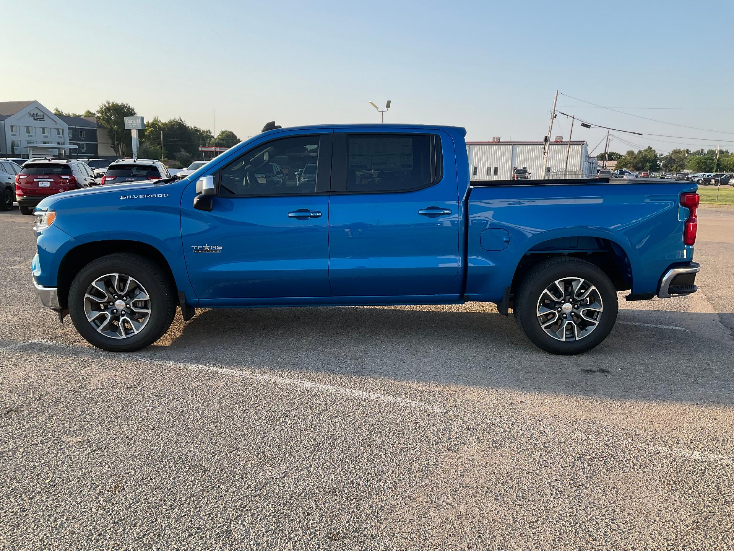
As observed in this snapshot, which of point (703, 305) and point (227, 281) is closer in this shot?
point (227, 281)

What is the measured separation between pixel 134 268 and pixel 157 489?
253 cm

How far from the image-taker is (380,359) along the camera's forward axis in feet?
16.8

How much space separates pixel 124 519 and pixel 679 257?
478 centimetres

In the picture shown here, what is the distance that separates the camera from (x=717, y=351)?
5473 mm

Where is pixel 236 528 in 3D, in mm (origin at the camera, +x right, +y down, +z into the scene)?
(-600, 1164, 2707)

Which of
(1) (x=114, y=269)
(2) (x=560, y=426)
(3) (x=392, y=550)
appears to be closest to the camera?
(3) (x=392, y=550)

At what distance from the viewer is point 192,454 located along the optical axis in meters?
3.40

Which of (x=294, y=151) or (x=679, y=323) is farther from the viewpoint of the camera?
(x=679, y=323)

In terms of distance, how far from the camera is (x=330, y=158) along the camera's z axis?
5.24 metres

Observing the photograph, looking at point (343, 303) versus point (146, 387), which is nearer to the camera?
point (146, 387)

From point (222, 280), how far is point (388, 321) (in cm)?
200

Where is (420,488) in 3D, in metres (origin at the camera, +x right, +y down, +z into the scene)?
(0.28, 1.10, 3.05)

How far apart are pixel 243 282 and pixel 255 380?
0.99 meters

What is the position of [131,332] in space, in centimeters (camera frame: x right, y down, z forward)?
(-209, 50, 522)

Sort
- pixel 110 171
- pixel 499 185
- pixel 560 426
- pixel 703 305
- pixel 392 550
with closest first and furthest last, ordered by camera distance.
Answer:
pixel 392 550 < pixel 560 426 < pixel 499 185 < pixel 703 305 < pixel 110 171

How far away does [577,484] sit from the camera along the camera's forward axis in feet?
10.2

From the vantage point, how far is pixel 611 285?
17.0 ft

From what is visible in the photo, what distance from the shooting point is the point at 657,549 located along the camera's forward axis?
8.45 feet

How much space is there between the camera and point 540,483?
311 centimetres

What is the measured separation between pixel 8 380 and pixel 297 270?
7.86 ft

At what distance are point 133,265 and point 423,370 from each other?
264 centimetres

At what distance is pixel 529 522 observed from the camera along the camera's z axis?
9.08 ft
